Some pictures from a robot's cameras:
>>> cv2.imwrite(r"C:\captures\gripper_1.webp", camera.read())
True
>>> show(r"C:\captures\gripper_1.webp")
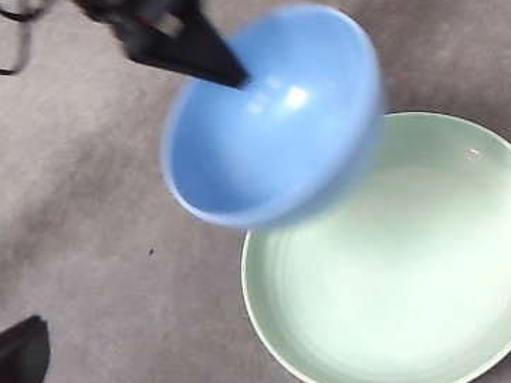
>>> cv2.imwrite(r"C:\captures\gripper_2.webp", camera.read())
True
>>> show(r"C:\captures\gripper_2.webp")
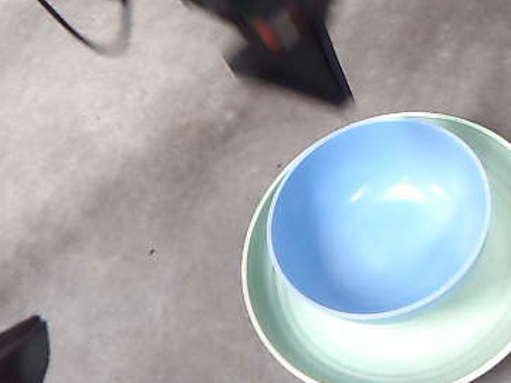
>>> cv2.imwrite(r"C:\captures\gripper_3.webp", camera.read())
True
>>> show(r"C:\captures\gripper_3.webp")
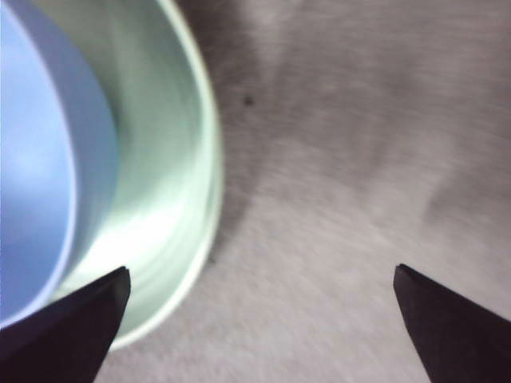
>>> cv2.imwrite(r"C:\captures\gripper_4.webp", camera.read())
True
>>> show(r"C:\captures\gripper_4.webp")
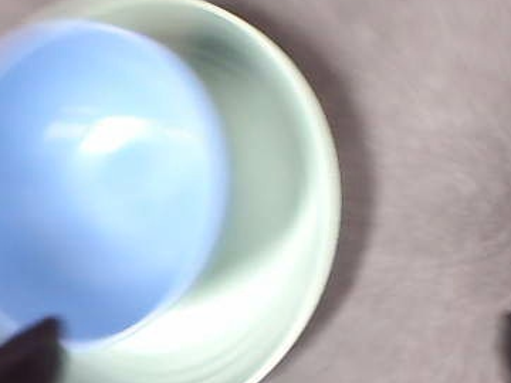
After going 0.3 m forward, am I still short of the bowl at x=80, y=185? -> No.
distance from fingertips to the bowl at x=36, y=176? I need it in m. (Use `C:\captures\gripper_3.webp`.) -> About 0.129 m.
